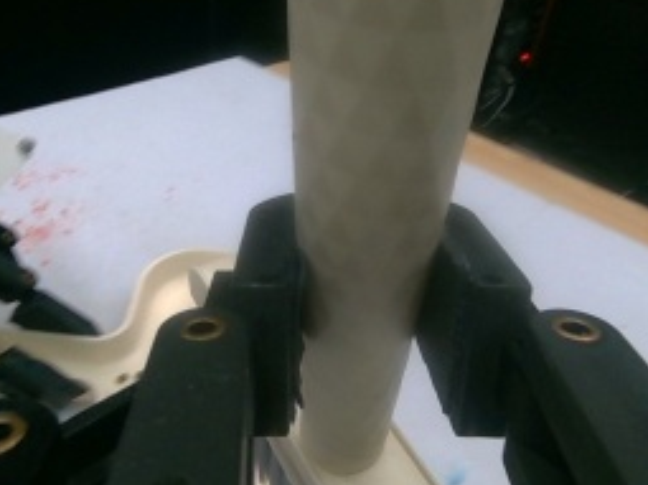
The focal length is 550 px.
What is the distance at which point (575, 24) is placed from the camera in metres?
1.749

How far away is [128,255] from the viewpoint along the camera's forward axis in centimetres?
35.2

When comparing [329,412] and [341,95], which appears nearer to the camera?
[341,95]

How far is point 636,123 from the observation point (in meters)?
1.657

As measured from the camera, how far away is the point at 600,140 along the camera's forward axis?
1778 millimetres

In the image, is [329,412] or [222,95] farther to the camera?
[222,95]

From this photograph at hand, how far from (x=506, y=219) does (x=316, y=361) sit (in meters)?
0.364

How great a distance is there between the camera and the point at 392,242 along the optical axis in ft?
0.256

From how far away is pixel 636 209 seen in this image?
1.633ft

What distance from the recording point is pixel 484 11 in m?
0.060

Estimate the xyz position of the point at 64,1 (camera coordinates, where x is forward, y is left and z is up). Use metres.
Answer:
(1.035, 0.500, 0.466)

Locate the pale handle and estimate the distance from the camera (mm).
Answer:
(390, 151), 68 mm

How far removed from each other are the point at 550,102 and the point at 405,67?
2.064m

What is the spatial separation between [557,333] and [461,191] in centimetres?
40.0

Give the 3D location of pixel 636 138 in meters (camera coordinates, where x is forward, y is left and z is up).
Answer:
(1.670, -0.942, 0.315)

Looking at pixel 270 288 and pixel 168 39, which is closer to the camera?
pixel 270 288

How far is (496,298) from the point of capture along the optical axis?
75 mm

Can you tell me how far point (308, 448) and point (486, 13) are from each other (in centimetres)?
10.6
